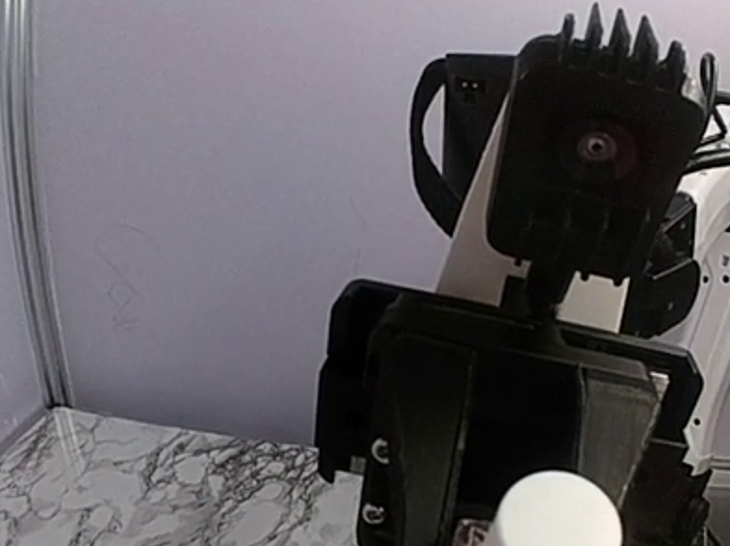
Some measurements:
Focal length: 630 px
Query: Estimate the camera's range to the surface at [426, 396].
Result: Looks like 5.2 inches.
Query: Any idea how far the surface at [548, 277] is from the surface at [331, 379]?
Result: My estimate is 2.4 inches.
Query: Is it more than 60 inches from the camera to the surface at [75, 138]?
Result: No.
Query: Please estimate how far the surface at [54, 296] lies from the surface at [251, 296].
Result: Roughly 12.1 inches.
